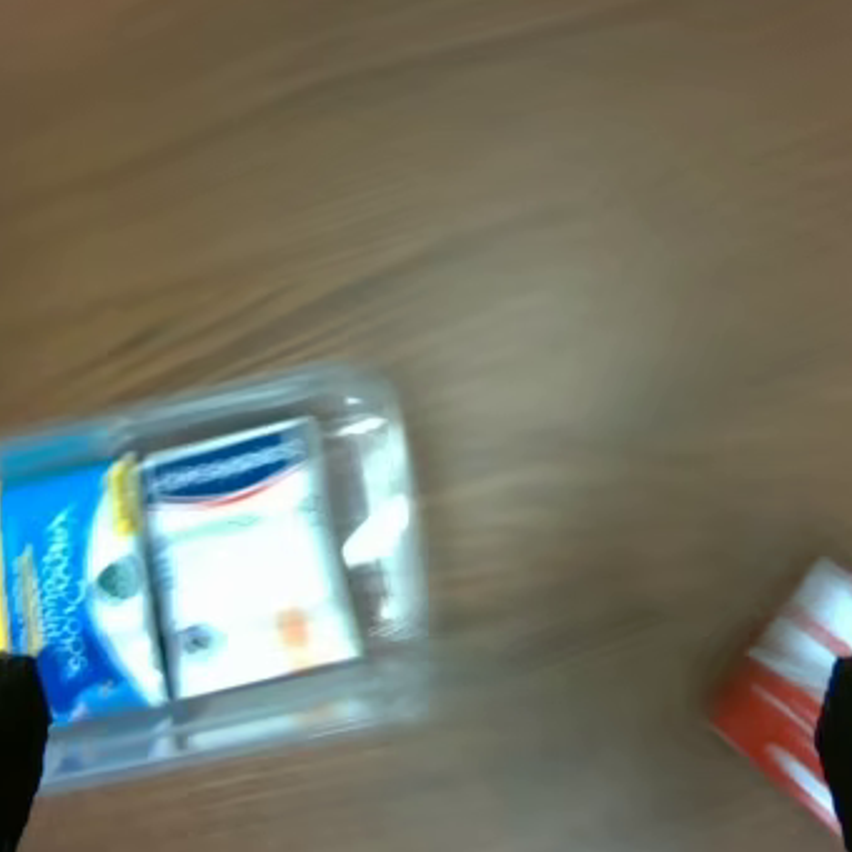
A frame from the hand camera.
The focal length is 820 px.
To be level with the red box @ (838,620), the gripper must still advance 19.6 centimetres.
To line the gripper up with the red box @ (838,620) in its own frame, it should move 17.1 centimetres to the right and 14.9 centimetres down.
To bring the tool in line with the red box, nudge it right.
